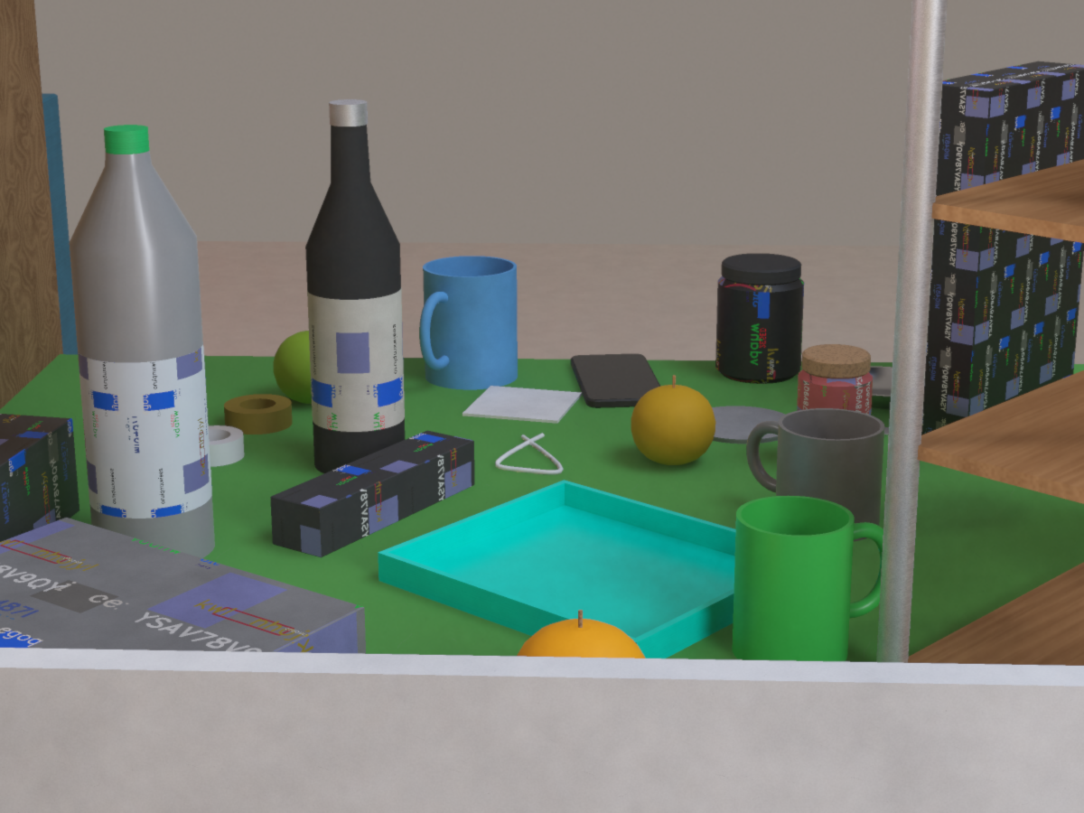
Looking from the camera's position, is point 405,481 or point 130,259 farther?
point 405,481

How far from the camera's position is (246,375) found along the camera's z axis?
182.9cm

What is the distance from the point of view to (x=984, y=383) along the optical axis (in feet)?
5.276

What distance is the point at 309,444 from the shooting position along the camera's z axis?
63.98 inches

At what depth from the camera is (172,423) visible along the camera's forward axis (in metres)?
1.330

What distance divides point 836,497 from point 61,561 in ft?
1.823

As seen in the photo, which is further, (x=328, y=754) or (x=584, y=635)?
(x=584, y=635)

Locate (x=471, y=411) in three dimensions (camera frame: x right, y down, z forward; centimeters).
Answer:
(-6.4, 0.4, 170.6)

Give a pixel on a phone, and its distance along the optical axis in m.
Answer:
[613, 378], 1.784 m

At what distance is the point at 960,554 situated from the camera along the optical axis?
138.0 cm

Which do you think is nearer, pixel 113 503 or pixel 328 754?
pixel 328 754

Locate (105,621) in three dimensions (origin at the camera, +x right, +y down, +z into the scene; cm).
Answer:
(-26.0, 12.8, 112.4)

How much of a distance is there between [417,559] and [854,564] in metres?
0.314

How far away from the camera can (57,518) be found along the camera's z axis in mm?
1434

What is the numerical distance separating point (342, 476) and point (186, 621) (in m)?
0.323

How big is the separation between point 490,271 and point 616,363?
0.152 m

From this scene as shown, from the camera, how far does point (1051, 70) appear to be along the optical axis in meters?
1.634

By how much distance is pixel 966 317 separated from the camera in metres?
1.576
